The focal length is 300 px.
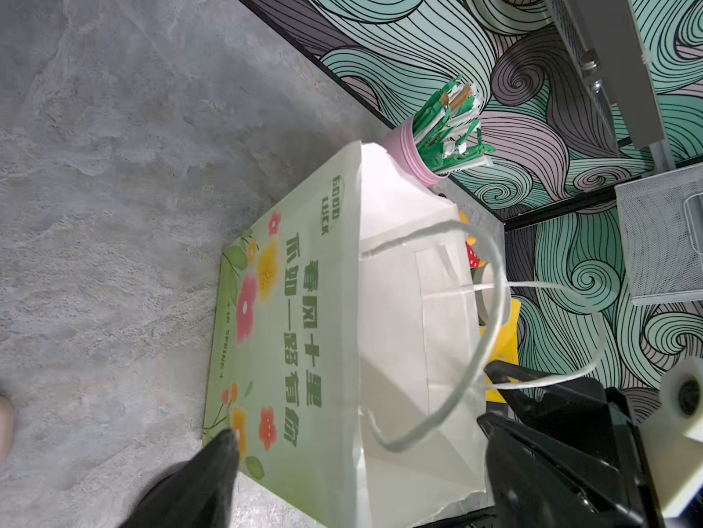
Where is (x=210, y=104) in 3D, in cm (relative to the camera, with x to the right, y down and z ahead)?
(-19.1, -20.2, 41.6)

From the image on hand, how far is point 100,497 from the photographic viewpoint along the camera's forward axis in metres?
0.274

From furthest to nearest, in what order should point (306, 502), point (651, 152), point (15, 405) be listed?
point (651, 152), point (15, 405), point (306, 502)

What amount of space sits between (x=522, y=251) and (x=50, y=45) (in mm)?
1074

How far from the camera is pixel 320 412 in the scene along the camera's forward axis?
0.156 meters

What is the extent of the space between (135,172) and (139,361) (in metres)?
0.195

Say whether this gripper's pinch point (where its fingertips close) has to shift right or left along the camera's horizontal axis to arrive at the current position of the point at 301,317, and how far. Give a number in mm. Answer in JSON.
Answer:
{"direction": "left", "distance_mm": 33}

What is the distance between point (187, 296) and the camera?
1.150 ft

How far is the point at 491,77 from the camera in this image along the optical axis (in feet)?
1.903

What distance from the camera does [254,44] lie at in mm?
479

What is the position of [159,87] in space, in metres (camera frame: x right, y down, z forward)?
(-0.236, -0.203, 0.380)

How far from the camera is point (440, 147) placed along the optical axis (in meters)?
0.391

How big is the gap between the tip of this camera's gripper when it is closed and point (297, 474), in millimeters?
97

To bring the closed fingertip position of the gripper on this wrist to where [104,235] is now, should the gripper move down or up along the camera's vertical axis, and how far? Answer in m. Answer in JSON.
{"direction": "up", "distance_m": 0.081}

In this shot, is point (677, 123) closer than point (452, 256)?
No

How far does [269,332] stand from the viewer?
8.71 inches

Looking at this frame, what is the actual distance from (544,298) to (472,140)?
0.600 metres

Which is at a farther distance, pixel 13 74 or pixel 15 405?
pixel 13 74

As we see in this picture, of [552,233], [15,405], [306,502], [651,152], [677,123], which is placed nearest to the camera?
[306,502]

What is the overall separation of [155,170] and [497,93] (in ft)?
2.064

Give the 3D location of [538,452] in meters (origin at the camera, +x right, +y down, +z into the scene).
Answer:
(0.119, 0.111, 0.179)

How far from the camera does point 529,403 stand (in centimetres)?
24.0

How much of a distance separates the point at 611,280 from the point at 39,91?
108.5 cm

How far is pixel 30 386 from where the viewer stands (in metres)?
0.264

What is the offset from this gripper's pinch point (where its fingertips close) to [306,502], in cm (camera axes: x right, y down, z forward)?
(-2.7, 6.5, 6.2)

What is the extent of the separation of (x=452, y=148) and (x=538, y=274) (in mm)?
680
